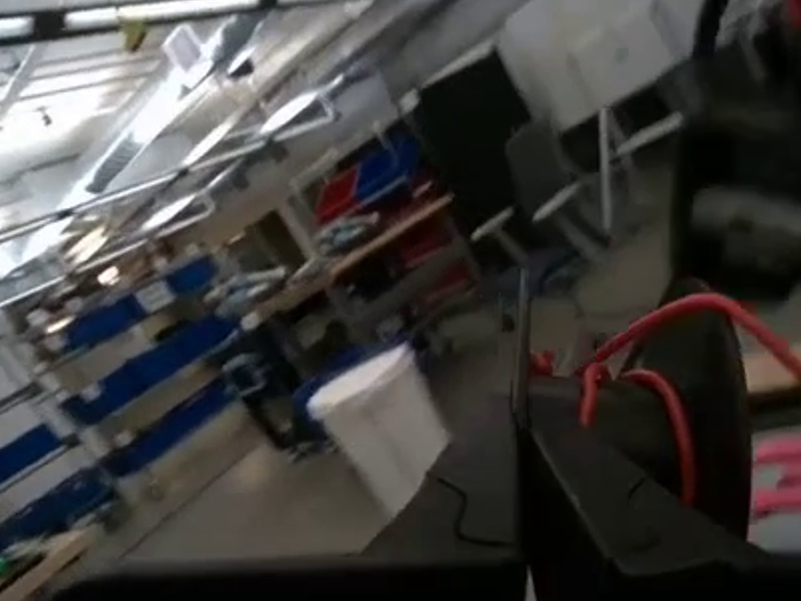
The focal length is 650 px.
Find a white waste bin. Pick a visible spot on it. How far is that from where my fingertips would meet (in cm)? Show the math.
Where the fingertips would meet: at (532, 427), depth ≈ 11.0 cm
White waste bin: at (373, 407), depth ≈ 245.4 cm
Forward = object depth − fingertip depth = 245.4 − 11.0 = 234.4 cm
Right of the fingertips ≈ -38.5 cm
Down from the fingertips ≈ 33.4 cm
Straight-line distance = √(forward² + right² + down²) = √(234.4² + (-38.5)² + 33.4²) = 239.9 cm
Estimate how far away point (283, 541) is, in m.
3.094
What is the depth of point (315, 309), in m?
3.708
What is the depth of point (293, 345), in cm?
365.3
